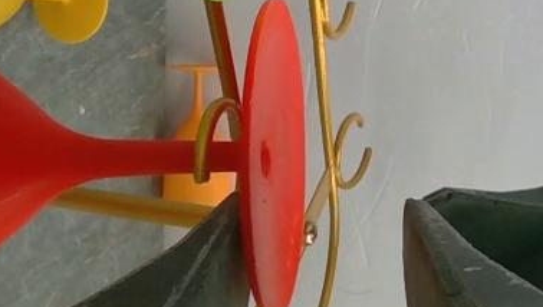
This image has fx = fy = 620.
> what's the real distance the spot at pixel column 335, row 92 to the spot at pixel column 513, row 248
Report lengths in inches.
From the spot at pixel column 335, row 92 to the spot at pixel column 513, row 248 it is 17.3 in.
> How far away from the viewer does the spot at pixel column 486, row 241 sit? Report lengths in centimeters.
From the viewpoint of this photo, the spot at pixel column 486, row 241 is 29.2 cm away.
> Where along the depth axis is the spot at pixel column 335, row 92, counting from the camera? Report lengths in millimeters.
The camera is separated from the spot at pixel column 335, row 92 by 723 mm.
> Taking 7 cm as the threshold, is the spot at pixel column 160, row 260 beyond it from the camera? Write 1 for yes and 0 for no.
1
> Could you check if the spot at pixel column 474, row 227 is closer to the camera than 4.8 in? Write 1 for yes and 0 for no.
0
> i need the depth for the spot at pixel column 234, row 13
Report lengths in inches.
Measured from the camera, the spot at pixel column 234, row 13 is 29.5 in away.
